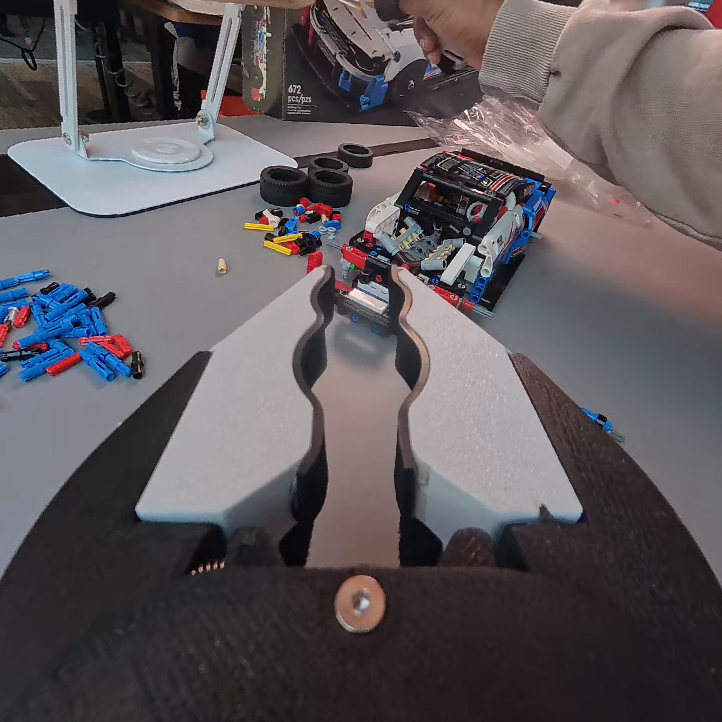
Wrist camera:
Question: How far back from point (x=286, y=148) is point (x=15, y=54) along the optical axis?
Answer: 227 centimetres.

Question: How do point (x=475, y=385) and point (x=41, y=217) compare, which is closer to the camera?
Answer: Point (x=475, y=385).

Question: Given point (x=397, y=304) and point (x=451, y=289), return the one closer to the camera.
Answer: Point (x=397, y=304).

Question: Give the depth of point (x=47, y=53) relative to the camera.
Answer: 280 centimetres.

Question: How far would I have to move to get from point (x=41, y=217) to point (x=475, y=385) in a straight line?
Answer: 36 centimetres.

